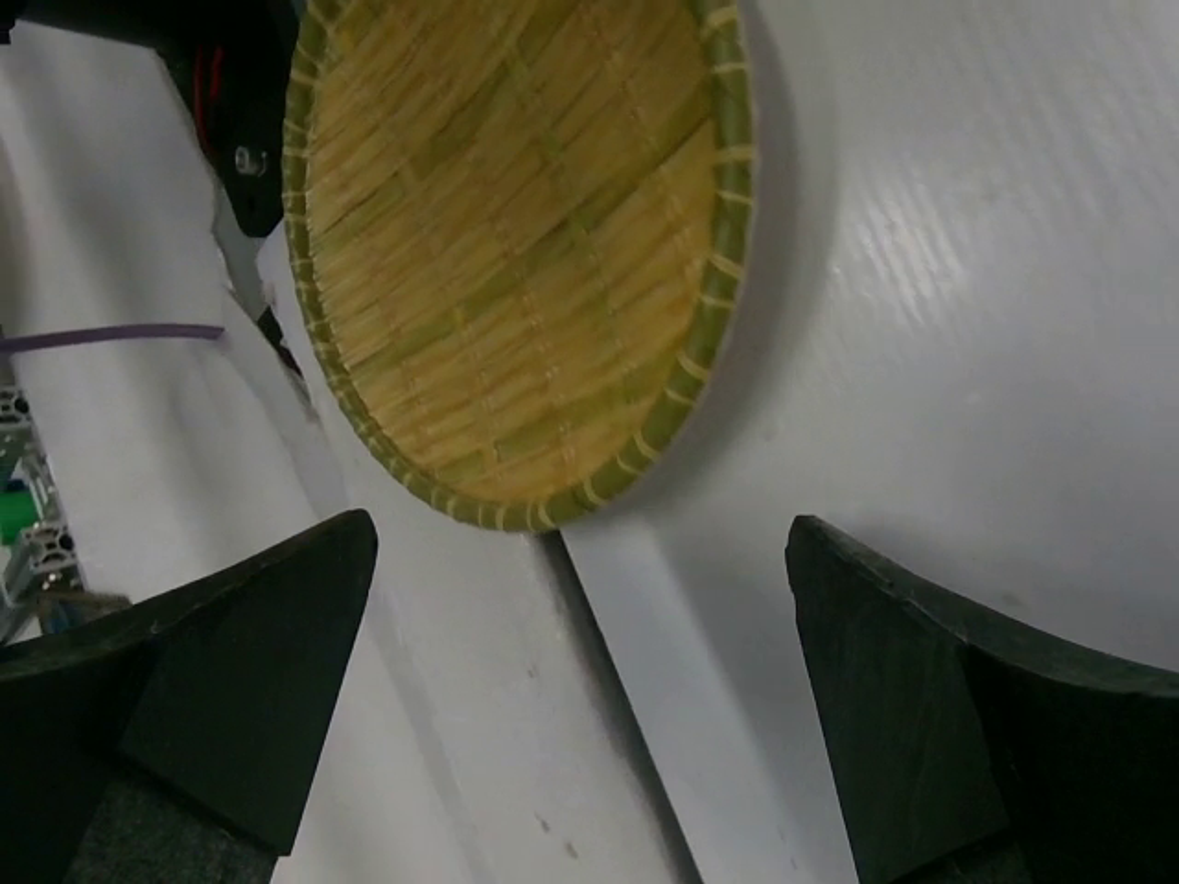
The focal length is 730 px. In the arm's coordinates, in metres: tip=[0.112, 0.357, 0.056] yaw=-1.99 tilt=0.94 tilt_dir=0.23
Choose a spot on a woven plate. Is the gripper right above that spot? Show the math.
Woven plate: pixel (518, 175)
Going straight down, the gripper lands at: (692, 490)
Gap right in the image ~ -0.049 m
Gap up in the image ~ 0.079 m
Image right, in the arm's axes = (cos(yaw), sin(yaw)) = (cos(-1.99), sin(-1.99)) = (-0.407, -0.913)
Image up, in the arm's axes = (-sin(yaw), cos(yaw)) = (0.913, -0.407)
Move = gap right * image right + gap up * image up = -0.049 * (-0.407, -0.913) + 0.079 * (0.913, -0.407) = (0.092, 0.013) m
Target = tip + move = (0.112, 0.357) + (0.092, 0.013) = (0.204, 0.370) m
Length of the move = sqrt(0.092**2 + 0.013**2) = 0.093 m
Lined up (within 0.02 m)? 0.093 >= 0.02, so no
